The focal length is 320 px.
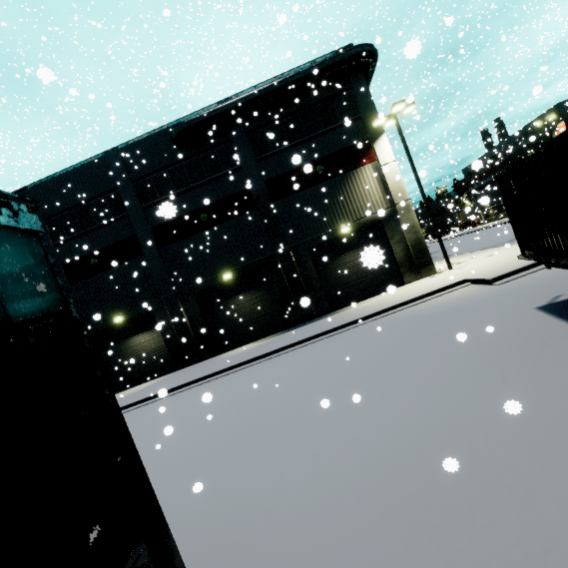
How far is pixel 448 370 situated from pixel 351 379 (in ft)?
8.08

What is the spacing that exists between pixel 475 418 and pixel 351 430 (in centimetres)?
207

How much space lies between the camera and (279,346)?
50.4 feet

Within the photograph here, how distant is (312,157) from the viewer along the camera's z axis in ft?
66.7

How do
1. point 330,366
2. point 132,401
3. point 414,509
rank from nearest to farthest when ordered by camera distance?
1. point 414,509
2. point 330,366
3. point 132,401

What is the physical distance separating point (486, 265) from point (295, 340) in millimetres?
10337

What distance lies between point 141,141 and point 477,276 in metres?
21.1

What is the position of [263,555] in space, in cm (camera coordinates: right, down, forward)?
(-25, 327, 375)

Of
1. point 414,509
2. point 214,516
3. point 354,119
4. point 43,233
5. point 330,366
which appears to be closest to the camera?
point 43,233

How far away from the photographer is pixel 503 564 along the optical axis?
2.64 meters

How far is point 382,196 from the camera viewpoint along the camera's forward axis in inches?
789

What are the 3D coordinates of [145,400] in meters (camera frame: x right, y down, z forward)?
(-6.85, 5.80, 15.81)

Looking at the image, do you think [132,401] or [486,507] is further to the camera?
[132,401]

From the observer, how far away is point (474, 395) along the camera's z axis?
534cm

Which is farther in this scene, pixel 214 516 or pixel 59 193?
pixel 59 193

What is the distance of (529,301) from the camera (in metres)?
8.93

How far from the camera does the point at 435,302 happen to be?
13.2m

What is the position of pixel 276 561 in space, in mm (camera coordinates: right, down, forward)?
(-88, 3195, 3574)

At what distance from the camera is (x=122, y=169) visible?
69.2ft

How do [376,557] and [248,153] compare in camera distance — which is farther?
[248,153]

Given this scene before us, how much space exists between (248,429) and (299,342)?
7655mm

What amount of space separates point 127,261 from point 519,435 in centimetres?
2225

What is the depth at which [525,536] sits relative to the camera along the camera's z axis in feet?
9.16
